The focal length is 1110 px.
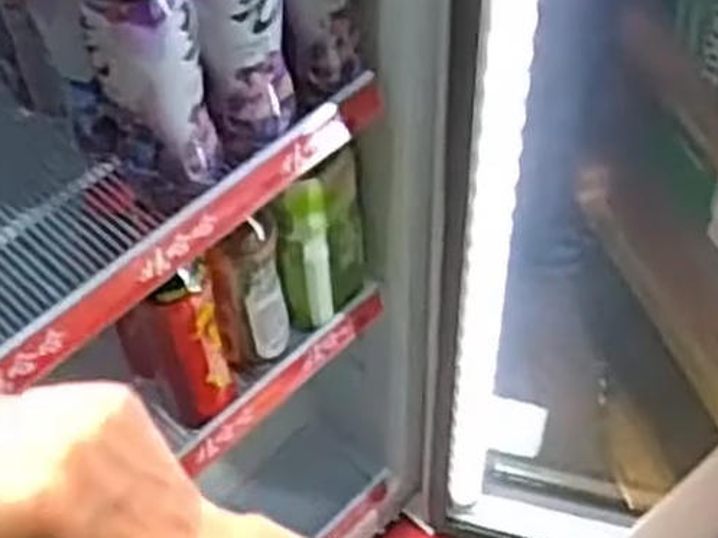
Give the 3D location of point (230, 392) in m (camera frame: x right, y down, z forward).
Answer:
(-0.110, 0.105, 0.949)

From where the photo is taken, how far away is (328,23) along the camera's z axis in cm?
76.1

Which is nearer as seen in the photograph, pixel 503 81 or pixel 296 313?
pixel 503 81

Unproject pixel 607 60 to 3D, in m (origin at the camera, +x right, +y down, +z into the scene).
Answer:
(0.319, -0.267, 1.436)

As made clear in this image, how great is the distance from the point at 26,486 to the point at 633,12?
1.19m

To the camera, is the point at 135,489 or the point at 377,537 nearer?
the point at 135,489

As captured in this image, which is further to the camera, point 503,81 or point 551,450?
point 551,450

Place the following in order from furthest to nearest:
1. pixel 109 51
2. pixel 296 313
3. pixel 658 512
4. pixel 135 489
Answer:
pixel 296 313
pixel 658 512
pixel 109 51
pixel 135 489

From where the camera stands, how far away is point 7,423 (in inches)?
14.57

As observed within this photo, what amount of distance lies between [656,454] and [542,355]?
25.7cm

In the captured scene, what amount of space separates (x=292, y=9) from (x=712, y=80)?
0.57 meters

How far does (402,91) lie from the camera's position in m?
0.81

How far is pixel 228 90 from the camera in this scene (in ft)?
2.40

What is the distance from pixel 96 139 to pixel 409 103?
0.22 meters

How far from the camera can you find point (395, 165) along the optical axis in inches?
35.02

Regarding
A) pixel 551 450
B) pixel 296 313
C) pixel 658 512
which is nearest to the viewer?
pixel 658 512

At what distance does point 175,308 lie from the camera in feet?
2.70

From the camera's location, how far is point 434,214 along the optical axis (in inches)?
34.17

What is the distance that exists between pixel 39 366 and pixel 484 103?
34.3 centimetres

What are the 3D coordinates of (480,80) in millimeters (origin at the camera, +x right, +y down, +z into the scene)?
(81, -126, 749)

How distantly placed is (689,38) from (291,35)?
57.5 cm

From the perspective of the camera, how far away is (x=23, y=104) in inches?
31.86

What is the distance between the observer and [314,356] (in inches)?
38.78
